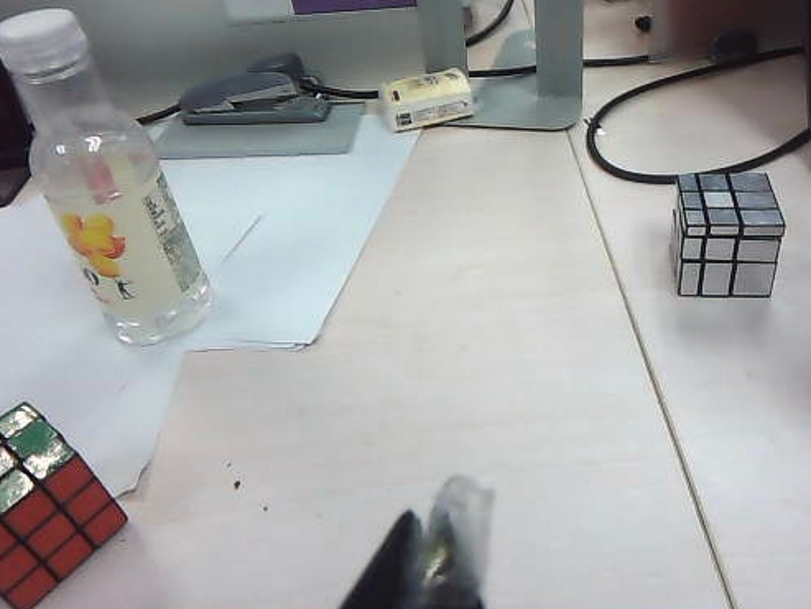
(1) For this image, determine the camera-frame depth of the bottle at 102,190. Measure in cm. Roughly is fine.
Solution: 41 cm
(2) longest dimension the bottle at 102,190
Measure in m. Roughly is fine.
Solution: 0.20 m
